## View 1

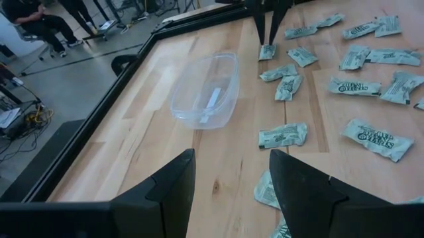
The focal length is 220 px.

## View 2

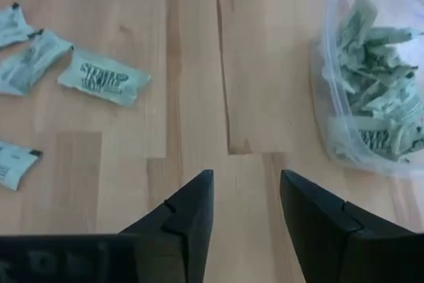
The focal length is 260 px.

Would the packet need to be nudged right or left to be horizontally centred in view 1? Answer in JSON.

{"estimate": "left"}

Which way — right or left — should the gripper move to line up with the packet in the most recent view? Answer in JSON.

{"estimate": "left"}

